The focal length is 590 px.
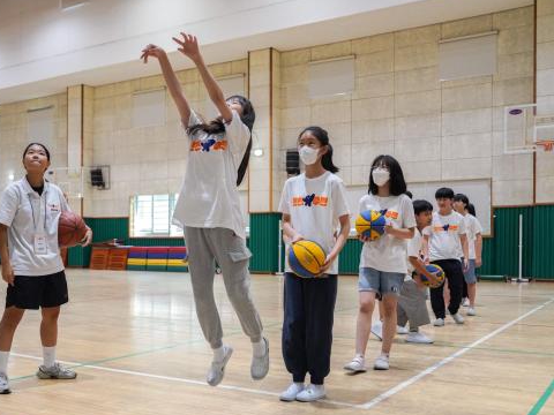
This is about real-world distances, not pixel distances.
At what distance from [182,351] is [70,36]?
634 inches

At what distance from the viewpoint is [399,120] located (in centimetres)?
1539

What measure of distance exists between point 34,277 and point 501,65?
43.4 feet

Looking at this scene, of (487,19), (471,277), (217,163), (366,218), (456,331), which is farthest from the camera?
(487,19)

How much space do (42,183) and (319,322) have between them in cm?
206

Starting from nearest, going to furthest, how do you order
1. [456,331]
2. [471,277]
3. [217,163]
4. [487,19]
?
[217,163], [456,331], [471,277], [487,19]

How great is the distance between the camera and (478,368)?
174 inches

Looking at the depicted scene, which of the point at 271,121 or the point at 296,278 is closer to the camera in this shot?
the point at 296,278

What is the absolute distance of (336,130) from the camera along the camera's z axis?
53.2 feet

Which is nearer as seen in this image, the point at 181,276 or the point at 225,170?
the point at 225,170

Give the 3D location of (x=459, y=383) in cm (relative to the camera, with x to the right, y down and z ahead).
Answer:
(120, 115, 394)

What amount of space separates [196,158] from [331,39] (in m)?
13.7

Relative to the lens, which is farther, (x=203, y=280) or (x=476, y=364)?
(x=476, y=364)

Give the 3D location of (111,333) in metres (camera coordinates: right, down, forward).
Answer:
(-1.68, 1.29, 5.90)

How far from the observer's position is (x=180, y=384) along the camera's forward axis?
3.82 metres

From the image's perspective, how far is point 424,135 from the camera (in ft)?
49.5

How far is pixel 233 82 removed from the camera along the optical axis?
1748cm

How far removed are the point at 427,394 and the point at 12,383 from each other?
2655mm

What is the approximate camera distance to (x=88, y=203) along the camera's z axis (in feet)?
65.8

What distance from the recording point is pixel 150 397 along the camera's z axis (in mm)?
3480

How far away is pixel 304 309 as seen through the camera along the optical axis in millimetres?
3391

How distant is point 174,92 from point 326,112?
1330cm

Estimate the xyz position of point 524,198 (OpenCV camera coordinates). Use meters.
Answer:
(5.71, -0.20, 14.03)
